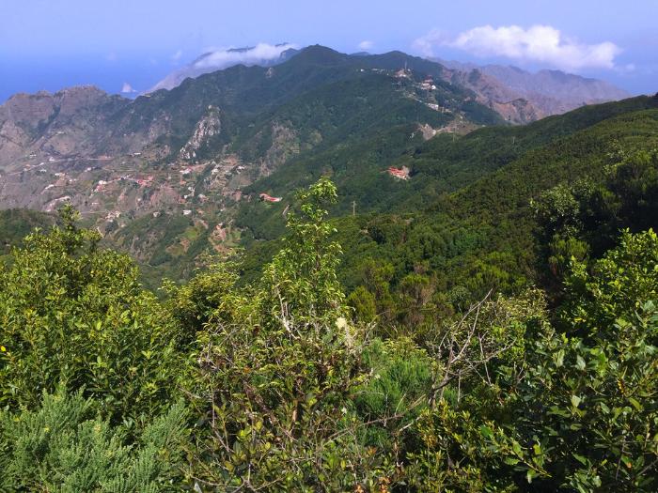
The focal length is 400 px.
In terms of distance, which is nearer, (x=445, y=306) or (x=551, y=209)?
(x=445, y=306)

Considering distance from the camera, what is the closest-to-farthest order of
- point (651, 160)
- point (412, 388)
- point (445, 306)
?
point (412, 388) < point (445, 306) < point (651, 160)

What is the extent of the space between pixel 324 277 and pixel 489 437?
5.65 metres

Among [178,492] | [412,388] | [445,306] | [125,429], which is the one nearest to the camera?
[178,492]

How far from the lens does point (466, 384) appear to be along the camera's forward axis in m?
10.2

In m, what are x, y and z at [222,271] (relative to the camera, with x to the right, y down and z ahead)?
(-3.85, 0.92, 14.45)

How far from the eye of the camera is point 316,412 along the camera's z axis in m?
5.26

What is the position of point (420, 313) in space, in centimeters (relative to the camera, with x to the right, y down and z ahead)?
(565, 411, 2464)

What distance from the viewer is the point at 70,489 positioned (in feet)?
15.1

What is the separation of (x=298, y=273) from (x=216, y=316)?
3318 mm

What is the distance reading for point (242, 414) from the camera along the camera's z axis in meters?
5.25

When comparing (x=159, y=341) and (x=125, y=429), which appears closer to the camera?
(x=125, y=429)

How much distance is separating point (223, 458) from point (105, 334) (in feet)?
12.0

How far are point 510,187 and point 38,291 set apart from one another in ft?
268

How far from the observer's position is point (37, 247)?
566 inches

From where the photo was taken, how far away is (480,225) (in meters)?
66.2

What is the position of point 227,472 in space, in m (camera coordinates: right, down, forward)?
(-1.15, 2.57, 4.54)

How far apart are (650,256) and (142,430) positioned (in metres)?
10.6

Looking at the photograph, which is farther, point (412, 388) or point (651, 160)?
point (651, 160)

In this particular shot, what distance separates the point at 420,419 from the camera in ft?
19.9

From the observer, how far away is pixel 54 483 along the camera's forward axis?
196 inches

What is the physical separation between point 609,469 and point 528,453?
813mm

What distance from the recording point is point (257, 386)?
6258 mm
